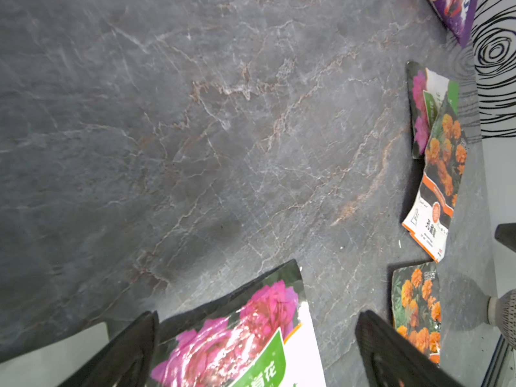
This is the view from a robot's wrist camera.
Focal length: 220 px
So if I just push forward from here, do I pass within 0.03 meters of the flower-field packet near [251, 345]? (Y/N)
N.
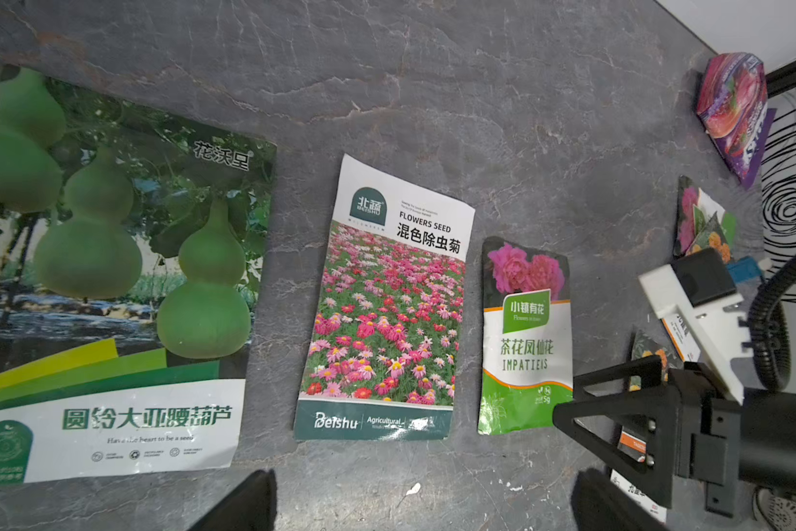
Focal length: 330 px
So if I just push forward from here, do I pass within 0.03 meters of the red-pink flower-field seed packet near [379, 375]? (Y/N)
N.
